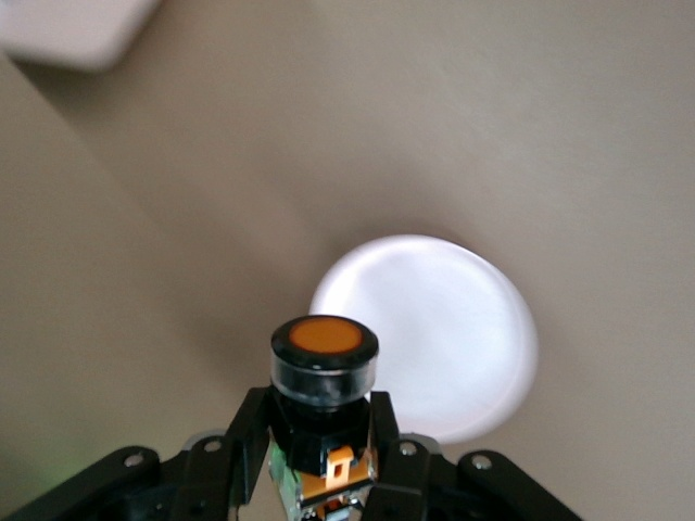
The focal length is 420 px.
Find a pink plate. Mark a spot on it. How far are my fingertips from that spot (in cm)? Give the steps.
Where the fingertips would meet: at (322, 415), depth ~ 16.4 cm
Pink plate: at (445, 338), depth ~ 36.9 cm
Forward = object depth - fingertip depth = 36.9 - 16.4 = 20.5 cm
Right of the fingertips ~ 9.5 cm
Down from the fingertips ~ 0.7 cm
Total distance = sqrt(forward**2 + right**2 + down**2) = sqrt(20.5**2 + 9.5**2 + 0.7**2) = 22.6 cm
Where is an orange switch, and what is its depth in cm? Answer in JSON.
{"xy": [324, 375], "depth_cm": 13.3}
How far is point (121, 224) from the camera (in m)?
0.43
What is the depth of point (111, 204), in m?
0.43
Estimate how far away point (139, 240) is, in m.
0.43
